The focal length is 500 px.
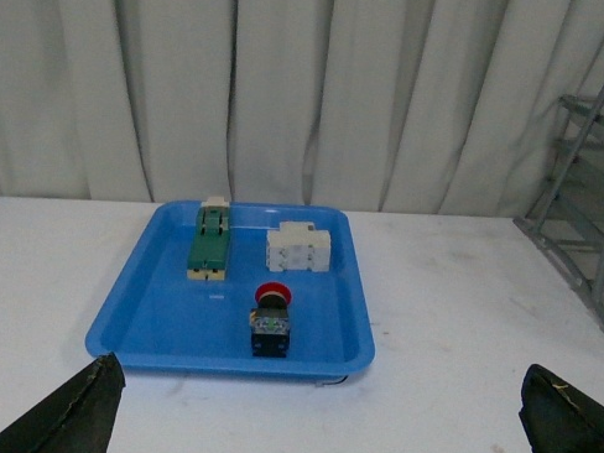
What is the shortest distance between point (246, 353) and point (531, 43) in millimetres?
506

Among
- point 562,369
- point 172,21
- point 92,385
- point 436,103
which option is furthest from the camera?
point 436,103

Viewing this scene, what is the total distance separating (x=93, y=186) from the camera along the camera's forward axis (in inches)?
28.12

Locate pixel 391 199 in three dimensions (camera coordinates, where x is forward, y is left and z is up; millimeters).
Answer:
(749, -132, 38)

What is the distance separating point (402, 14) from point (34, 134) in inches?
20.23

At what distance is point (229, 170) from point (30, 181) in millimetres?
299

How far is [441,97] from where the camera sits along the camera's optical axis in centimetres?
67.4

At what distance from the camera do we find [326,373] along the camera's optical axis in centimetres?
42.5

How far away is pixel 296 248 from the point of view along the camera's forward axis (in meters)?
0.59

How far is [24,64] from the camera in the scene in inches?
24.57

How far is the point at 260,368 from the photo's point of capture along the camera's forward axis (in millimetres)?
419

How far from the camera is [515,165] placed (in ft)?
2.38

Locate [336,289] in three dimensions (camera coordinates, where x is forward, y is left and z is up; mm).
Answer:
(577, -39, -73)

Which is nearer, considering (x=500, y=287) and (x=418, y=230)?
(x=500, y=287)

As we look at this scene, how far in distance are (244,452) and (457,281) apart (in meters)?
0.35

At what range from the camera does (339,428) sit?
15.77 inches

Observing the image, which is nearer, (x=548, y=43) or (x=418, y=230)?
(x=548, y=43)

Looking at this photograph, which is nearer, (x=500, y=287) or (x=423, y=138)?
(x=500, y=287)

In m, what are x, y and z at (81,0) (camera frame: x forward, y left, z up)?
(0.586, 0.264, 0.269)

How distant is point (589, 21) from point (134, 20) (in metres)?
0.55

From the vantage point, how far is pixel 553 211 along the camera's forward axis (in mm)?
698

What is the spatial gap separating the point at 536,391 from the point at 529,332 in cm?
48.3

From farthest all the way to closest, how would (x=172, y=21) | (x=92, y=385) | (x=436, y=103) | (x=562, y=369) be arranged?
(x=436, y=103), (x=172, y=21), (x=562, y=369), (x=92, y=385)
